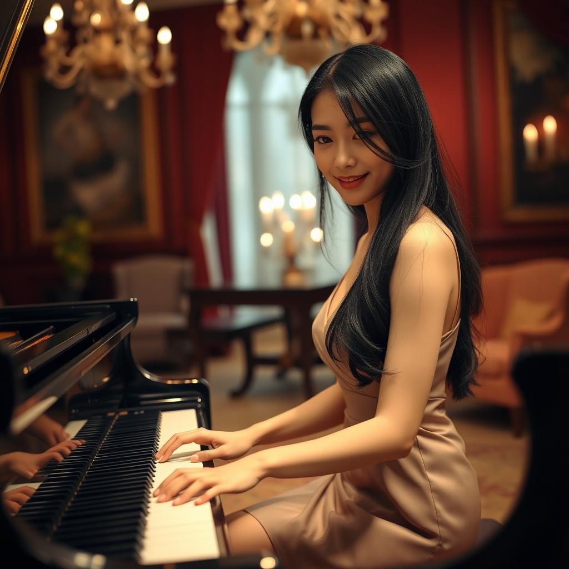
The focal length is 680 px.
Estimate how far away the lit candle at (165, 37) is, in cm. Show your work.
Opposite edges: (164, 26), (164, 46)
Real size ≈ 14.3 cm
Size in the image = 46 - 26 = 20 px
Depth = focal length * real size / size in the image = 680 * 14.3 / 20 = 486.2 cm
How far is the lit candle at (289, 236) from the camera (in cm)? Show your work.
Opposite edges: (287, 218), (290, 256)
Real size ≈ 33.0 cm
Size in the image = sqrt((290 - 287)^2 + (256 - 218)^2) = 38 px
Depth = focal length * real size / size in the image = 680 * 33.0 / 38 = 590.5 cm
